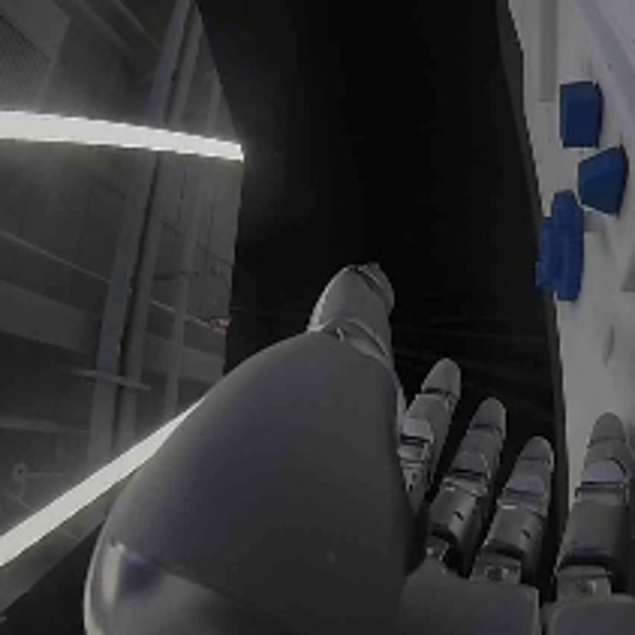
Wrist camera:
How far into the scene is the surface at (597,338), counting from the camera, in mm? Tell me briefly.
In camera coordinates, the surface at (597,338) has a depth of 177mm.
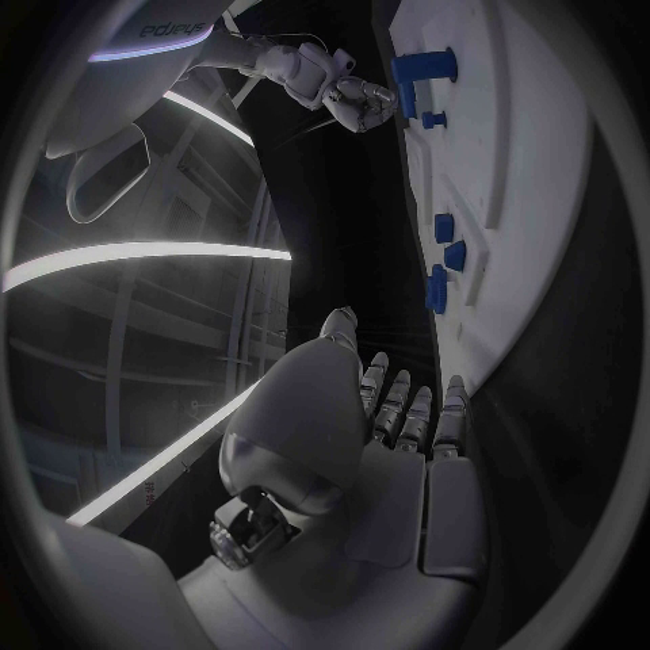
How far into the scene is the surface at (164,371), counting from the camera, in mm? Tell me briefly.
In camera coordinates, the surface at (164,371) has a depth of 1669mm.
